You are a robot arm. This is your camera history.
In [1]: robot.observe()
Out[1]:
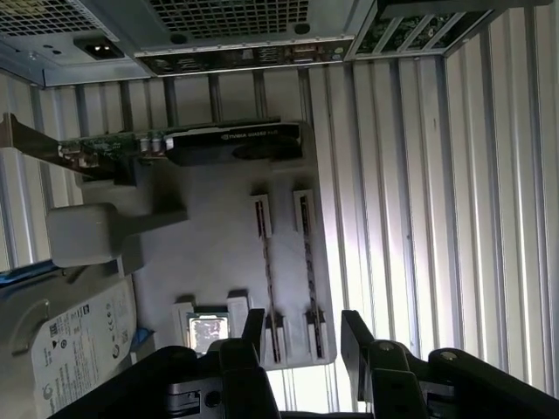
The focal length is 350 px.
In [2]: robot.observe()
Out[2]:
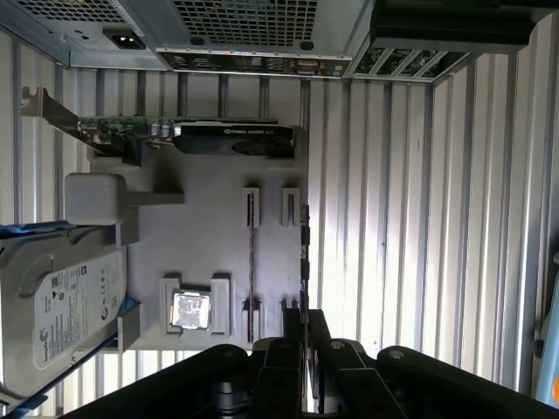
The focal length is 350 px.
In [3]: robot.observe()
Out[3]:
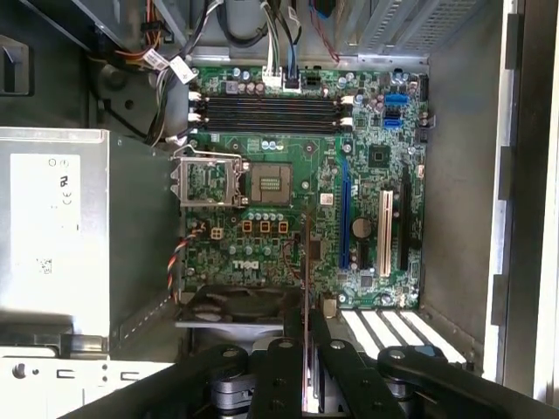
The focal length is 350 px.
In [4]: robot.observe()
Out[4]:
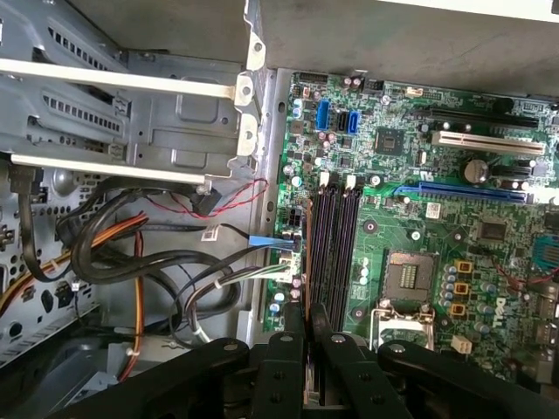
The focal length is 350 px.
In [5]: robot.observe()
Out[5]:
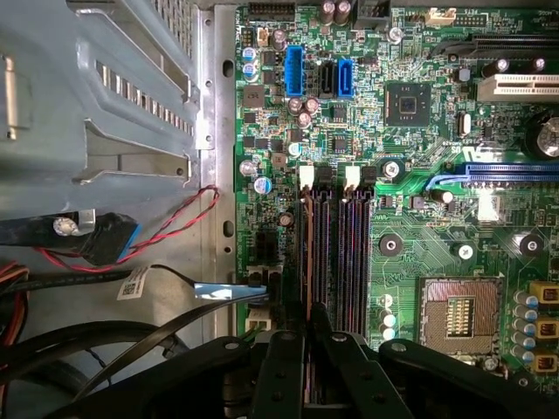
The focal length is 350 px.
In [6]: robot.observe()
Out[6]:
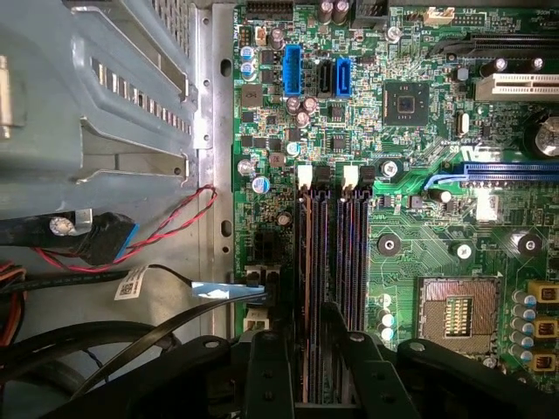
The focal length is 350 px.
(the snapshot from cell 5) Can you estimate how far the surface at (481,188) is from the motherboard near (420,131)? ~1.7 inches
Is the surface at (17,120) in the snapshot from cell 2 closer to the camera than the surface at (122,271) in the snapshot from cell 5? no
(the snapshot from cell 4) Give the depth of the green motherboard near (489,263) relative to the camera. ~11.6 inches
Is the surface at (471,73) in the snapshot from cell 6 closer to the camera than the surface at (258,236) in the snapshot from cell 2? yes
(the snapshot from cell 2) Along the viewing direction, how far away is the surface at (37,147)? ~12.7 inches
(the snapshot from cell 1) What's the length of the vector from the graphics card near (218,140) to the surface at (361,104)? ~5.5 inches
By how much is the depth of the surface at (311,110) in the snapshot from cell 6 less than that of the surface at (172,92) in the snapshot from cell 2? 6.4 inches
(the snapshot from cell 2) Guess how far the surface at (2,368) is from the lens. ~7.4 inches
